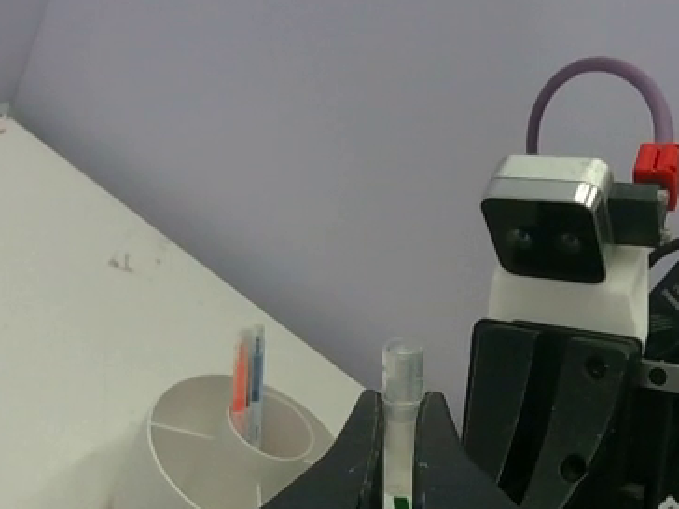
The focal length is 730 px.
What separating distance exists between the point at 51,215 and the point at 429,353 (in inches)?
16.67

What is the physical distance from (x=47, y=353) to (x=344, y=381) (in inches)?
12.01

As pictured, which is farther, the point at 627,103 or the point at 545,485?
the point at 627,103

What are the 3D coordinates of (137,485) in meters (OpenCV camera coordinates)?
(-0.127, 0.146, 0.466)

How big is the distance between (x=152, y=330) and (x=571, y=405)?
55.3 centimetres

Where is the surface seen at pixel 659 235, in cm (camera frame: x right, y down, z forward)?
(10.8, -0.7, 23.5)

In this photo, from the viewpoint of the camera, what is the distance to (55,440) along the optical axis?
1.810 feet

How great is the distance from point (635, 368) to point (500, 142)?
54.1 cm

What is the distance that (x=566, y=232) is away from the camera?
238 millimetres

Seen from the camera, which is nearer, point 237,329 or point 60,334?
point 60,334

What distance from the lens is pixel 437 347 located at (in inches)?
31.95

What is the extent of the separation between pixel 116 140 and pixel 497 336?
30.08 inches

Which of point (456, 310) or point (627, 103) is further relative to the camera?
point (456, 310)

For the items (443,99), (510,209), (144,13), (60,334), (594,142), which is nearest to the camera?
(510,209)

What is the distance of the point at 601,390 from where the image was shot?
220 mm

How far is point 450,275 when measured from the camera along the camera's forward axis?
0.789 m

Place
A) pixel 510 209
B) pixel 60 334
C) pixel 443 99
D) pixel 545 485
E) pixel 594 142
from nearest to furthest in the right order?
pixel 545 485 → pixel 510 209 → pixel 60 334 → pixel 594 142 → pixel 443 99

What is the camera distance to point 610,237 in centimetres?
24.2

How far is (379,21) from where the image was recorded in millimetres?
767

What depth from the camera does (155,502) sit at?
1.480 ft

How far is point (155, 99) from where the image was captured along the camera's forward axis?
0.892m

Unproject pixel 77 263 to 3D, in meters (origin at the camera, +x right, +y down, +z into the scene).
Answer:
(-0.251, 0.011, 0.745)
